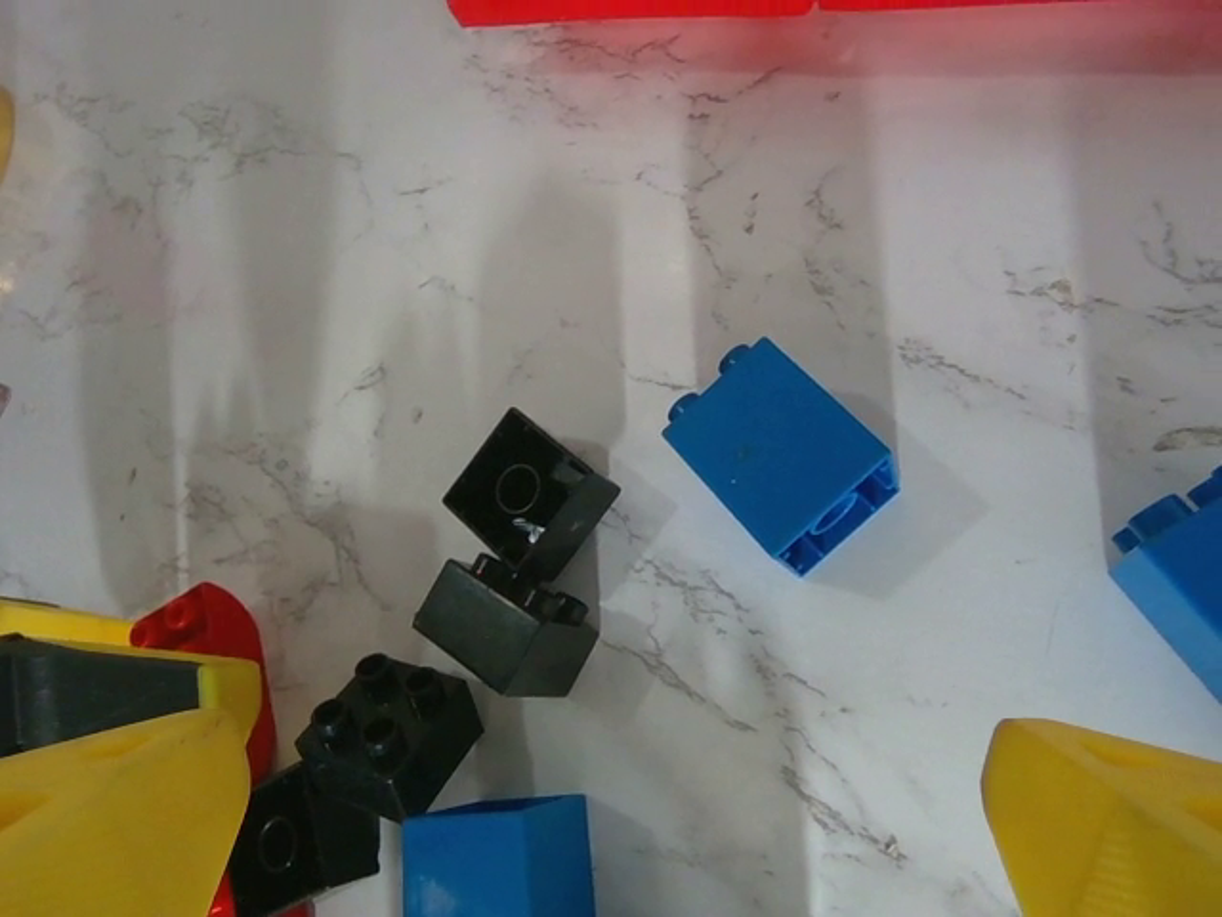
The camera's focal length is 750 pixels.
Does the blue brick at (779, 453) fit in 6cm of space side to side?
Answer:
yes
What's the physical length of the blue brick at (779, 453)? A rough figure will do.
Answer:
around 5cm
What is the depth value of the blue brick at (779, 453)? A rough figure will do.
Answer:
around 16cm
